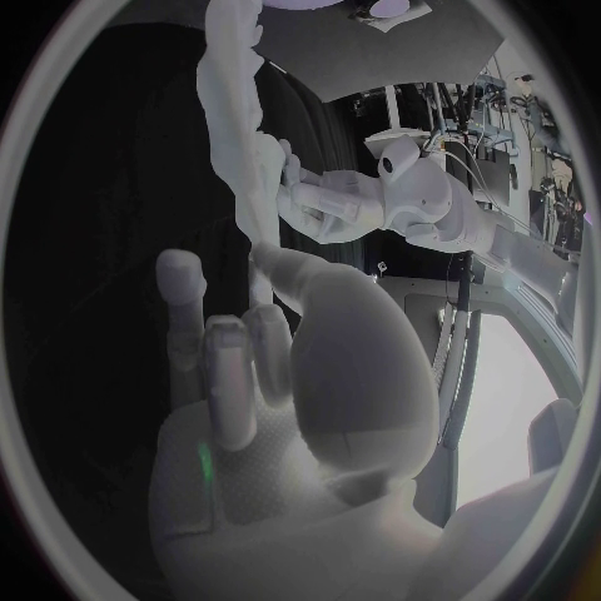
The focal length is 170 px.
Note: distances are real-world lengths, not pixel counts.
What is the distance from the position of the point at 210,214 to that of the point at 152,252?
0.772 feet

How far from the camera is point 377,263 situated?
263.1cm

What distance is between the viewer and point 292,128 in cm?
88.6

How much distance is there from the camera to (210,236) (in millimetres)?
549

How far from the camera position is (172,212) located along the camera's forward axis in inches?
16.22

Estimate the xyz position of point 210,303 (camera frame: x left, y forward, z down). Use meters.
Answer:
(0.312, 0.575, 0.011)

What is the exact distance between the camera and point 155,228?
376 mm

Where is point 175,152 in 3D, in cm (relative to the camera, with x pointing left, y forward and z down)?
(37.6, 37.1, -37.1)

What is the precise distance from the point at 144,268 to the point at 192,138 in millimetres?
374

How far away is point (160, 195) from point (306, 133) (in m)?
1.100

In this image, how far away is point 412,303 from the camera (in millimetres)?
1994

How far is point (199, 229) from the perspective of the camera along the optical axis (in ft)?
1.663

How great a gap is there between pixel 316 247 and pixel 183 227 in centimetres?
99.7

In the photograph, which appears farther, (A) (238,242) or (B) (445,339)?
(A) (238,242)

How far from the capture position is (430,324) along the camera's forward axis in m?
1.644

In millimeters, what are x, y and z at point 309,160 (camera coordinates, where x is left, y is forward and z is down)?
(-105, 1094, -829)

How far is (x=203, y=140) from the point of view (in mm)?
439

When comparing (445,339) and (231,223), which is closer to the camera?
(445,339)

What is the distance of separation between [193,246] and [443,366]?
86.2 centimetres

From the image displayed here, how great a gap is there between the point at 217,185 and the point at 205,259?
0.741 ft
